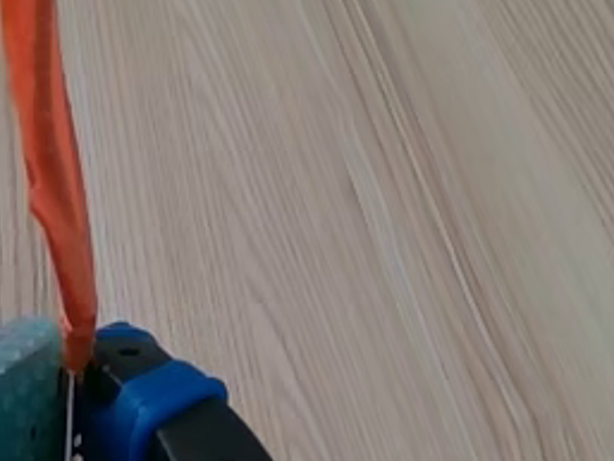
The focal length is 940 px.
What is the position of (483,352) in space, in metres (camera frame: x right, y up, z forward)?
(0.078, -0.055, 0.433)

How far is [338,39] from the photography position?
559 millimetres

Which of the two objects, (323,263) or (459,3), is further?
(459,3)

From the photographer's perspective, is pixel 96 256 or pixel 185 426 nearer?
pixel 185 426

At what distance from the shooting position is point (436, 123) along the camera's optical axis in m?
0.523

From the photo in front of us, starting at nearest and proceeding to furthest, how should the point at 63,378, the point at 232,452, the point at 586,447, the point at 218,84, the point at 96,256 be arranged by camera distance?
the point at 232,452, the point at 63,378, the point at 586,447, the point at 96,256, the point at 218,84

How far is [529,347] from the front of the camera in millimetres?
436

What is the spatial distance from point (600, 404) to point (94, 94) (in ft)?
0.997

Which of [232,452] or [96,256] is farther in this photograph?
[96,256]

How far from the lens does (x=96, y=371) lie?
0.360 feet

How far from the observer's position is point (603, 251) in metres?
0.473

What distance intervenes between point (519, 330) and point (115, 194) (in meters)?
0.207

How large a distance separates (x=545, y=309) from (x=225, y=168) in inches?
6.79

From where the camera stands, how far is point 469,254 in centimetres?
46.8

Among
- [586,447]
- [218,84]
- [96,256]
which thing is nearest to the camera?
[586,447]

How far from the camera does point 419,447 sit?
1.314 feet

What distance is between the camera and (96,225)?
46.6cm

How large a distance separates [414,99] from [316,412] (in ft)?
0.660

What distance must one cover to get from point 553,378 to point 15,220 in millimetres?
265

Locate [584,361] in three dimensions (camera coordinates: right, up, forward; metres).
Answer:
(0.122, -0.059, 0.433)

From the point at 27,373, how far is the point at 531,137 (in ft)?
1.456

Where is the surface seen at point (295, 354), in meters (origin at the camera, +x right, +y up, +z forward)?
(-0.006, -0.057, 0.426)

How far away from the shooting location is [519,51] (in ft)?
1.834
